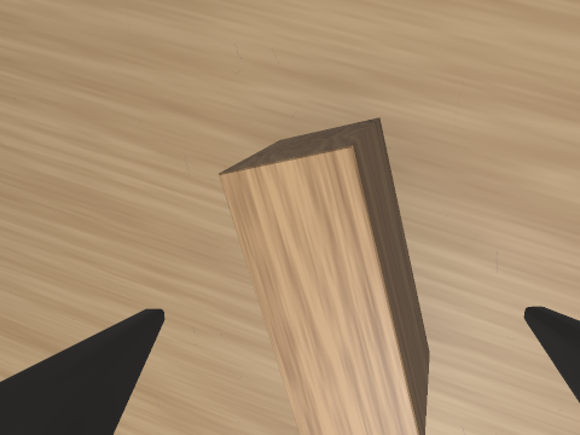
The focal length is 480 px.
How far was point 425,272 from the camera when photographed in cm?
22.3

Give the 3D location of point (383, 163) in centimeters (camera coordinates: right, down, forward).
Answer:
(3.9, -2.2, 19.6)

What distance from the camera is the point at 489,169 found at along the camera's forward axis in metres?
0.20

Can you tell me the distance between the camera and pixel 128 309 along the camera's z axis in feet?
0.94

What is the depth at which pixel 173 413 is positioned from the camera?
30.4 centimetres

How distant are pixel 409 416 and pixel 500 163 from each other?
0.11 m

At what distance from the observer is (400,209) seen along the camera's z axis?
217 mm

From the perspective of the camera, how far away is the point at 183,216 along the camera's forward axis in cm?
25.4

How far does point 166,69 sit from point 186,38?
1.8 centimetres

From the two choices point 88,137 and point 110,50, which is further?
point 88,137

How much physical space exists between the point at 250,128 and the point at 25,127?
0.423 feet

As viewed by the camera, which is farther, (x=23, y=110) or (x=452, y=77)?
(x=23, y=110)

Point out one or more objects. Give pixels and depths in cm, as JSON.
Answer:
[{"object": "block", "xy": [334, 279], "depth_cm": 16.4}]

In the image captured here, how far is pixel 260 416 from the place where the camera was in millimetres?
284

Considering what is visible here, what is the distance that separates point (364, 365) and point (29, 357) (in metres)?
0.25

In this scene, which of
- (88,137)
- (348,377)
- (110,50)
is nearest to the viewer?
(348,377)

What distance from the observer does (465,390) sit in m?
0.24

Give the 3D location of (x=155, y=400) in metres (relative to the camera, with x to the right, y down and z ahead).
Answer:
(-0.084, 0.115, 0.305)
